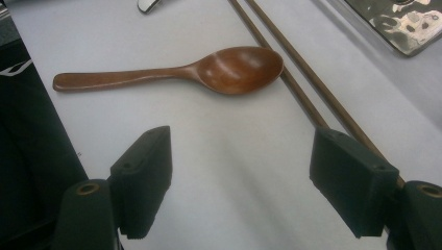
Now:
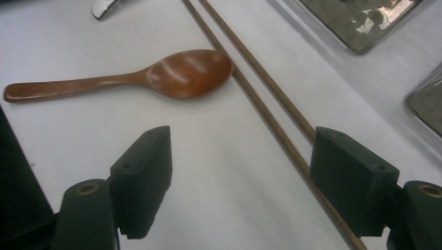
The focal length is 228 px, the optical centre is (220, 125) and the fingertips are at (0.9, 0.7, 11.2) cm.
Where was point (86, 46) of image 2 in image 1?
[131, 39]
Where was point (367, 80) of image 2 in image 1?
[415, 84]
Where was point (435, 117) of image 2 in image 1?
out of view
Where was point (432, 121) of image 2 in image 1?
out of view
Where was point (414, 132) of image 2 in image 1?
out of view
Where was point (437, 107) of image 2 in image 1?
out of view
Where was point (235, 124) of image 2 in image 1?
[281, 122]
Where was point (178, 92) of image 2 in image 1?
[226, 87]
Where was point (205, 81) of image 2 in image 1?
[254, 78]
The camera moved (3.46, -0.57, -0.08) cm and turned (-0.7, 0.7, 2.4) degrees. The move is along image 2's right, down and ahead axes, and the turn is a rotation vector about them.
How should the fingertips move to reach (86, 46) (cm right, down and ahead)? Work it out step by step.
Match in image 1: (131, 39)
Lens distortion: small
Without the rotation = (131, 39) rotated by (0.7, -0.7, -2.4) degrees = (124, 39)
Disparity in x = 124 − 86 = 38 px
Pixels from centre = 124 − 220 = -96 px
Depth = (focal length × move right − pixels from centre × move ahead) / disparity = (228 × 3.46 − (-96) × (-0.08)) / 38 = (788.88 − 7.68) / 38 = 781.2 / 38 = 20.6 cm
Right of the camera ≈ -12.3 cm
Down from the camera ≈ -7.2 cm
From the fingertips = (right, down, depth) − fingertips = (-12.3, -7.2, 20.6) − (0.9, 0.7, 11.2) = (-13.2, -7.9, 9.4) cm
Would the fingertips close on that exact spot? no
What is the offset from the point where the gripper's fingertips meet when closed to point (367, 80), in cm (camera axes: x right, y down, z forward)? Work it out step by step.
Match in image 1: (415, 84)
Lens distortion: small
Without the rotation = (415, 84) rotated by (0.7, -0.7, -2.4) degrees = (409, 74)
Disparity in x = 409 − 367 = 42 px
Pixels from centre = 409 − 220 = 189 px
Depth = (focal length × move right − pixels from centre × move ahead) / disparity = (228 × 3.46 − 189 × (-0.08)) / 42 = (788.88 − (-15.12)) / 42 = 804 / 42 = 19.1 cm
Right of the camera = (x − centre x) × depth / focal length = (367 − 220) × 19.1 / 228 = 12.3 cm
Down from the camera = (y − centre y) × depth / focal length = (80 − 125) × 19.1 / 228 = -3.8 cm
From the fingertips = (right, down, depth) − fingertips = (12.3, -3.8, 19.1) − (0.9, 0.7, 11.2) = (11.4, -4.5, 7.9) cm
Would the fingertips close on that exact spot? no
